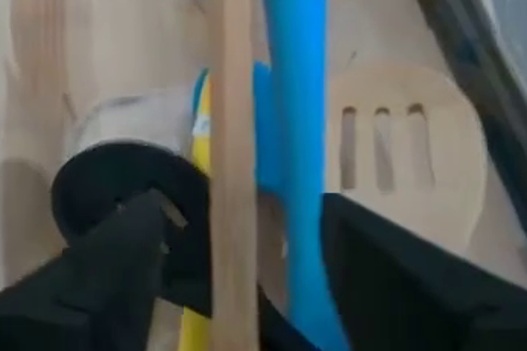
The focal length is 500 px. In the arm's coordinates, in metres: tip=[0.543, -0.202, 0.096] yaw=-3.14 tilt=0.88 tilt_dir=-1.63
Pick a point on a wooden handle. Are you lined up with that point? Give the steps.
Wooden handle: at (231, 81)
Spot straight below the gripper: (235, 231)
Gap right in the picture ≈ -0.001 m
Gap up in the picture ≈ 0.034 m
Picture right, in the arm's axes = (cos(yaw), sin(yaw)) = (cos(-3.14), sin(-3.14)) = (-1.000, -0.002)
Picture up, in the arm's axes = (-sin(yaw), cos(yaw)) = (0.002, -1.000)
Move = gap right × picture right + gap up × picture up = -0.001 × (-1.000, -0.002) + 0.034 × (0.002, -1.000) = (0.001, -0.034) m
Target = tip + move = (0.543, -0.202) + (0.001, -0.034) = (0.544, -0.236) m
Distance to move = √(0.001² + (-0.034)²) = 0.034 m
Lined up (within 0.02 m)? 0.034 ≥ 0.02, so no
